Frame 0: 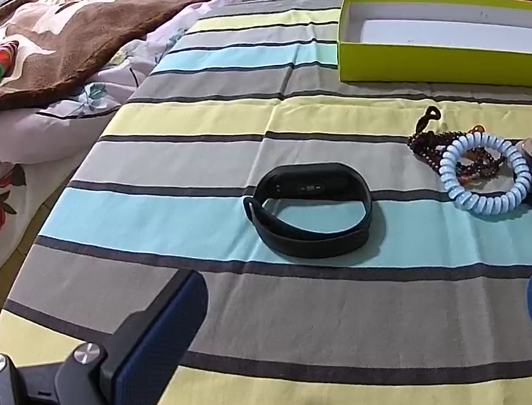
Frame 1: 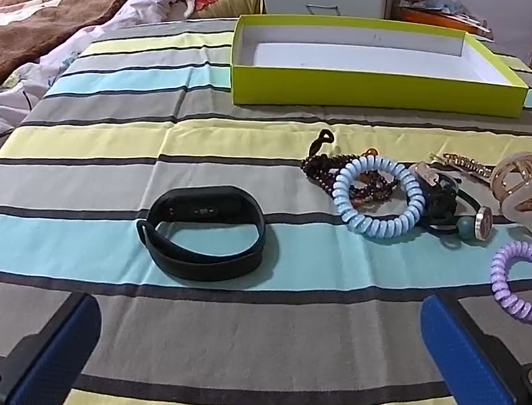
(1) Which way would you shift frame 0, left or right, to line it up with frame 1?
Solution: Left
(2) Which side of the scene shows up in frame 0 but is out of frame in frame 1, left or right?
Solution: Left
